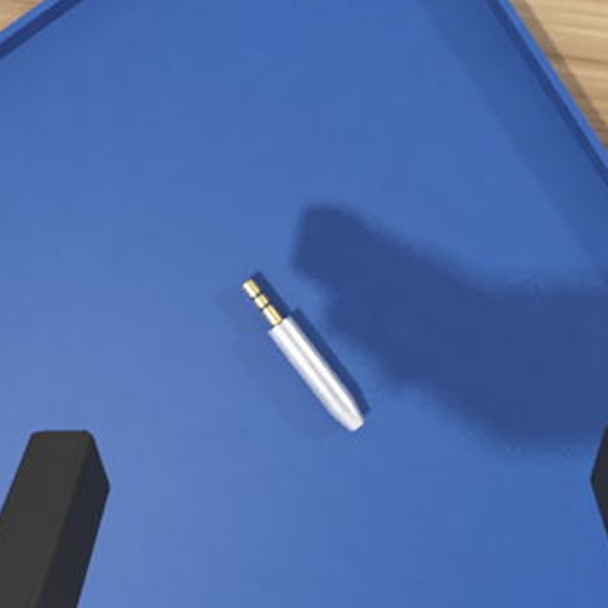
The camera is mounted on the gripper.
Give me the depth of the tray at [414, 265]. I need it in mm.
200
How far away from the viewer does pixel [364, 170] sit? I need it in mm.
197
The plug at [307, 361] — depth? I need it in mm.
196
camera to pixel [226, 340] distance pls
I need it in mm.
203
